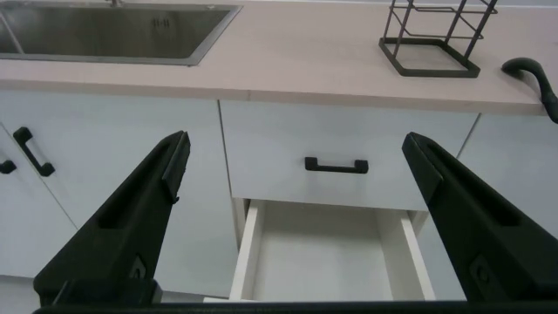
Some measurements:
the open drawer @ column 247, row 249 camera depth: 51.8cm
depth gap the surface at column 255, row 156 vs the surface at column 429, row 120: 7.1cm
the surface at column 22, row 208 camera distance: 63.5cm
